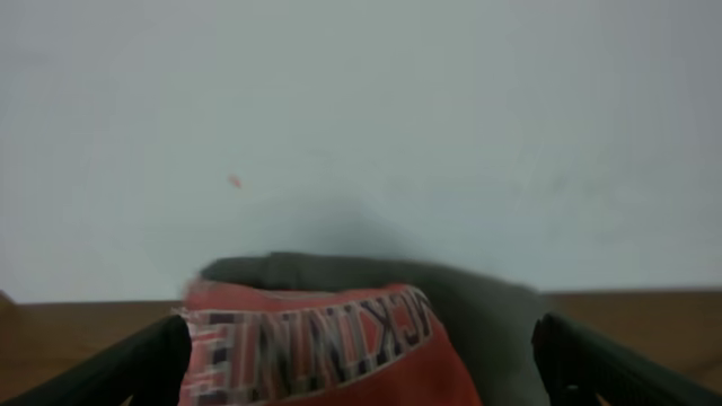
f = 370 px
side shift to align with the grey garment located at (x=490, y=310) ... 13.6 centimetres to the right
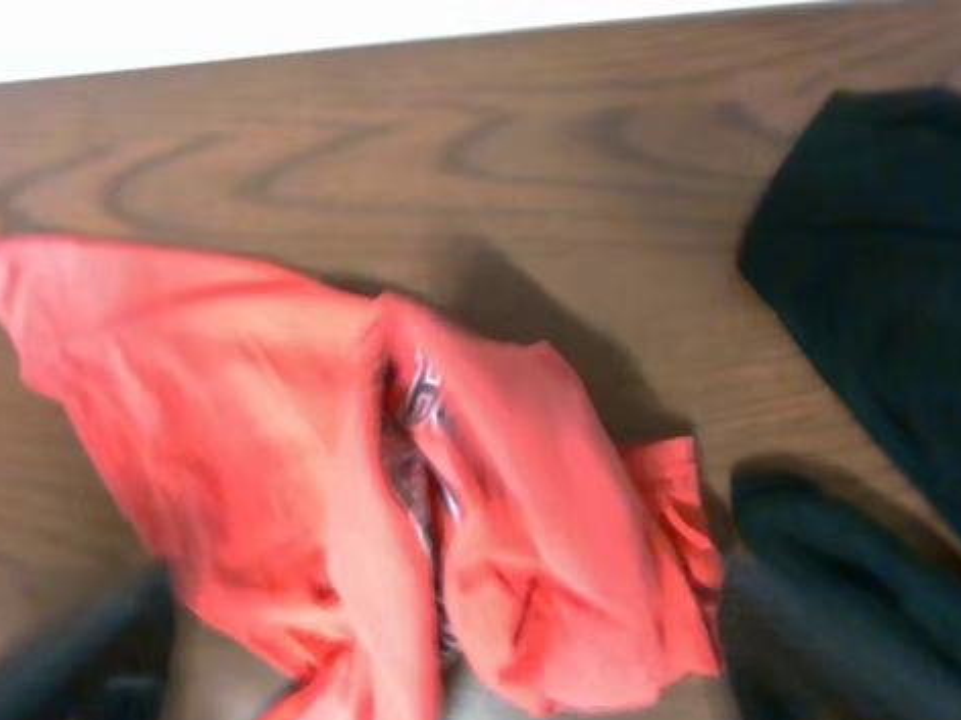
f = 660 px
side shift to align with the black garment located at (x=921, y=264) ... 24.1 centimetres to the right
